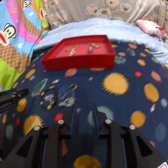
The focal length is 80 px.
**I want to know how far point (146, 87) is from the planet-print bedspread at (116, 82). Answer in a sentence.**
The direct distance between point (146, 87) and the planet-print bedspread at (116, 82) works out to 0.093 m.

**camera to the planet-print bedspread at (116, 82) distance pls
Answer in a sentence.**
From the lens, the planet-print bedspread at (116, 82) is about 0.197 m away.

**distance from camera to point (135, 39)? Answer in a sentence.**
The camera is separated from point (135, 39) by 0.351 m.

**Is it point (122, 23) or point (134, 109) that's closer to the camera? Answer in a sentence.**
Comparing how far point (122, 23) and point (134, 109) are from the camera, the nearer is point (134, 109).

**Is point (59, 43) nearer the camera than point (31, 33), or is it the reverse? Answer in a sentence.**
Comparing point (59, 43) with point (31, 33), the nearer to the camera is point (59, 43).

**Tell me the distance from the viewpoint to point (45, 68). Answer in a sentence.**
The camera is separated from point (45, 68) by 0.268 m.

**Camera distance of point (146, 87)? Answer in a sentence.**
The distance from the camera to point (146, 87) is 0.171 m.

